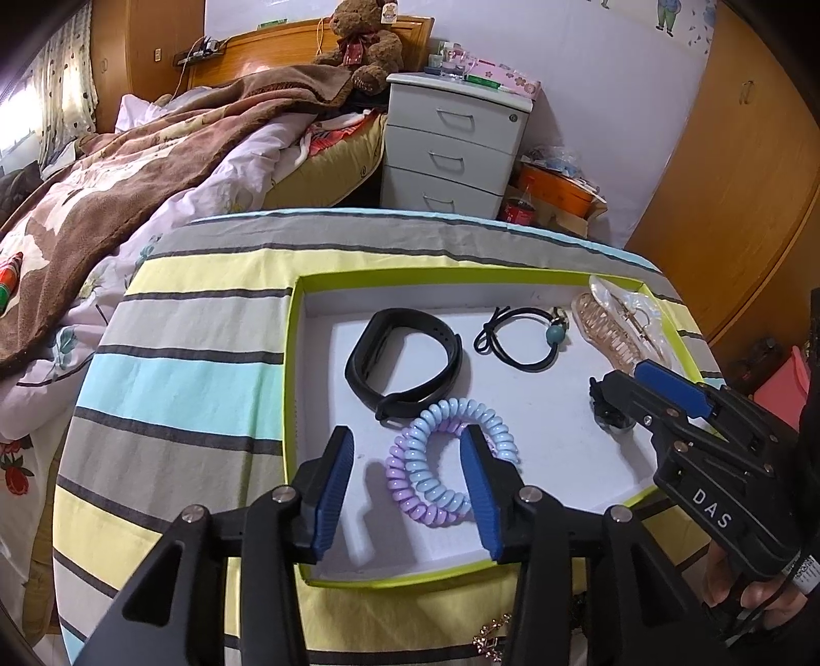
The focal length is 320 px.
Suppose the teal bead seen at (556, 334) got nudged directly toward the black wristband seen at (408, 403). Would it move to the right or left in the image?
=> Left
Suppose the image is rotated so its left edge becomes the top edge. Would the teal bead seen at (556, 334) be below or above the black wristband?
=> Below
